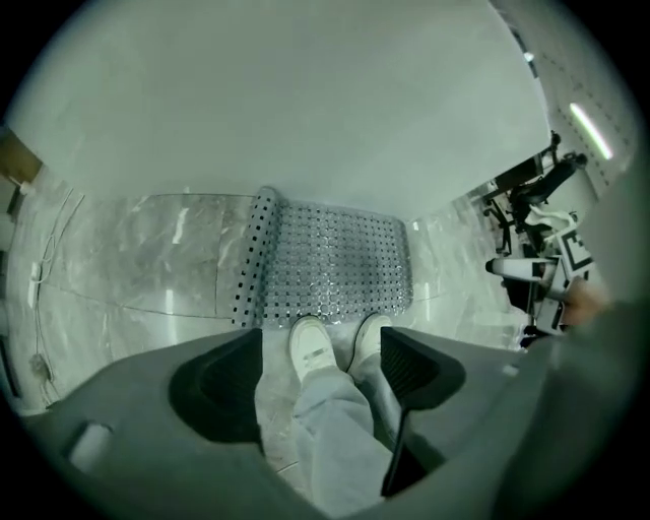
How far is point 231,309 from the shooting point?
1.100 ft

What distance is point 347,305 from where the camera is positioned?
42.6 centimetres

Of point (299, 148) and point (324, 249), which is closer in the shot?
point (299, 148)

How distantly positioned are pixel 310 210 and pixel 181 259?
38.6 centimetres

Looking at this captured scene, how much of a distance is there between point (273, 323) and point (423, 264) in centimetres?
58.8

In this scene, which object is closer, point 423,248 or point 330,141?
point 330,141

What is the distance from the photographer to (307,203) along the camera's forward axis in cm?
45.1

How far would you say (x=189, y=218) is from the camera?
341mm

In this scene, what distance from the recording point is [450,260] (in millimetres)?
647

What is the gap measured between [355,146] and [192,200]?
46.0cm

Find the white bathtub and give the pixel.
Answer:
(304, 103)

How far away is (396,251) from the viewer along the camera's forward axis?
52.4 centimetres

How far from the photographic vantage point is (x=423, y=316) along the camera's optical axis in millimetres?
518

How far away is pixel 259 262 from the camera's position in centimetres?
34.8

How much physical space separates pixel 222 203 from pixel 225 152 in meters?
0.157

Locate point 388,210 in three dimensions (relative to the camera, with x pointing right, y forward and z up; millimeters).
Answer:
(234, 534, 163)

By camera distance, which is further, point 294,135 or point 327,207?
point 327,207

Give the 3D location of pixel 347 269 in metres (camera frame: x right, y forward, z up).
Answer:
(0.067, 0.447, -0.044)
